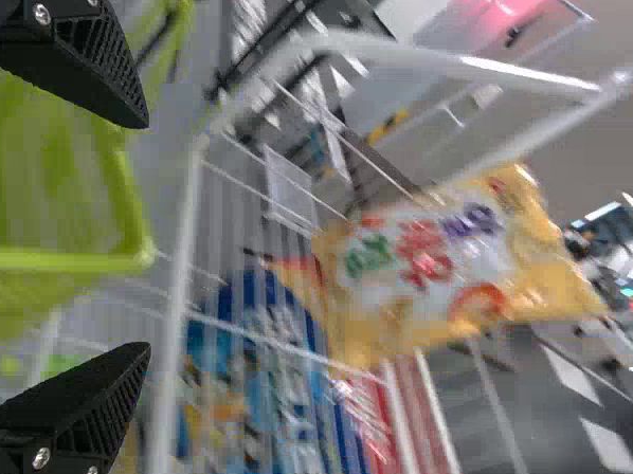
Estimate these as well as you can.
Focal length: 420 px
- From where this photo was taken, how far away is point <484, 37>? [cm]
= 186.5
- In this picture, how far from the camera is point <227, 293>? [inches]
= 17.9
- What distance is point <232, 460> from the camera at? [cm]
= 37.4
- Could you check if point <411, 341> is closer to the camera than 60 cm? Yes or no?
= Yes
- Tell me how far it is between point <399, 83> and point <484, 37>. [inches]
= 18.8
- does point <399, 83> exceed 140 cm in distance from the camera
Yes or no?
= Yes
